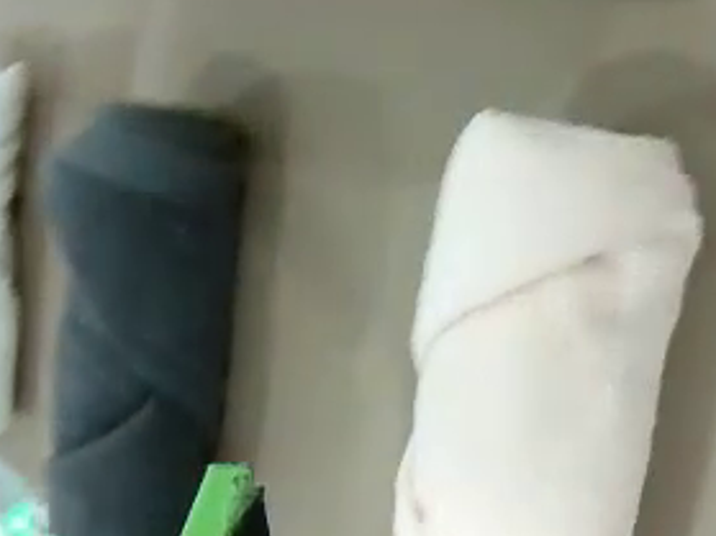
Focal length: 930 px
Estimate how far from the lens pixel <411, 226> is. No need to be exact. 35 centimeters
Pixel <422, 475> closer than 64 centimeters to the lens? Return a boolean. true
how far away is pixel <334, 316> from the camera in this shot
No need to be exact. 38 centimeters
How far away from the viewer does pixel <332, 247> sit? No need to be exact. 38 centimeters
Is pixel <193, 170> further away from the camera than pixel <604, 124>? Return a boolean. true
the depth at pixel <322, 303>? No need to be exact. 38 centimeters
